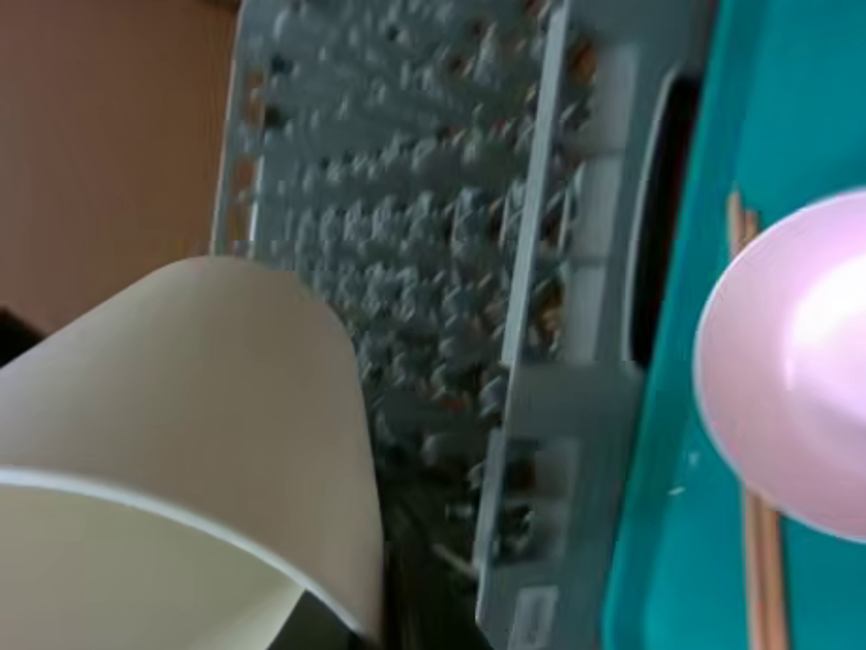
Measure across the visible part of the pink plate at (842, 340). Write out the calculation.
True size ~ 11.9 cm
Edges: (839, 194), (839, 536)
Size in the image = 536 - 194 = 342 px
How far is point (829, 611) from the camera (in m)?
0.245
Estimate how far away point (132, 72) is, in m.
0.814
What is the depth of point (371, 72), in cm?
53.8
